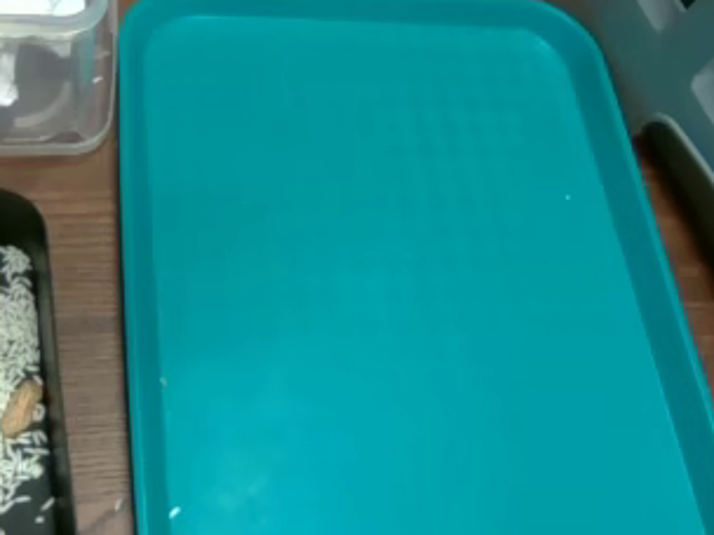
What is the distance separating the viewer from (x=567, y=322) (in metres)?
0.443

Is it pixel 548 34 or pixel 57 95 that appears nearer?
pixel 57 95

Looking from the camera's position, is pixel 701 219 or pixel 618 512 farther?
pixel 701 219

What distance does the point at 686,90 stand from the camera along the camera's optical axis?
0.477 m

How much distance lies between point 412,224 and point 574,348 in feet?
0.363

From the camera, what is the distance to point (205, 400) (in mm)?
361

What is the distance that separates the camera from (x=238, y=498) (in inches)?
13.65

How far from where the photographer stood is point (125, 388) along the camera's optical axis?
0.356 metres

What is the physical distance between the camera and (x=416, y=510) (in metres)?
0.372

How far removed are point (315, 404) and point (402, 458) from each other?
0.050 meters

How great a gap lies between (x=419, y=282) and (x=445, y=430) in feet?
0.266

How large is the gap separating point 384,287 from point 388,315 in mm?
16

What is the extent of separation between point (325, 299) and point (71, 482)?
0.524ft

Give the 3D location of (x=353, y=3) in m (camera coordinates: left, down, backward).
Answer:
(0.004, -0.162, -0.483)

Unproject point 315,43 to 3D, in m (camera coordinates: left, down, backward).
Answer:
(0.026, -0.135, -0.472)

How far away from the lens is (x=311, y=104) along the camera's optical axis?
1.486 ft

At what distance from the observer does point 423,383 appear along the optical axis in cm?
40.1

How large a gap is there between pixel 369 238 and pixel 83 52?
7.22 inches

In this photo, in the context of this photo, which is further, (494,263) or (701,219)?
(701,219)

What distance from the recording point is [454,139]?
473 mm

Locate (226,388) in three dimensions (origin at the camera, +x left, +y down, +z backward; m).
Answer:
(0.064, 0.059, -0.367)

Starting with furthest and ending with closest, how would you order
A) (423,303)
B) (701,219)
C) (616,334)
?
(701,219)
(616,334)
(423,303)

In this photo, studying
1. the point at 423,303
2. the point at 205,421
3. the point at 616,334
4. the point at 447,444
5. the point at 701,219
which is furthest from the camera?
the point at 701,219
